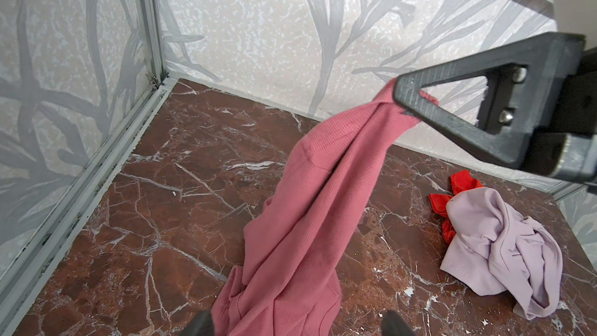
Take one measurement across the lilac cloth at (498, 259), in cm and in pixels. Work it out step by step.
Actual size ~ 18.2 cm
Opposite edges: (476, 292), (528, 217)
Size in the image = sqrt((528 - 476)**2 + (292 - 217)**2) = 91 px
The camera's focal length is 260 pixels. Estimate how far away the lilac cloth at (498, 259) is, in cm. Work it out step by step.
Depth = focal length * actual size / size in the image = 260 * 18.2 / 91 = 52.0 cm
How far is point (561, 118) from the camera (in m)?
0.13
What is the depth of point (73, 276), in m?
0.35
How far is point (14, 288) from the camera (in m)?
0.34
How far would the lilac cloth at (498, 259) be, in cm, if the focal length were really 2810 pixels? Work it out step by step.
Depth = focal length * actual size / size in the image = 2810 * 18.2 / 91 = 562.0 cm
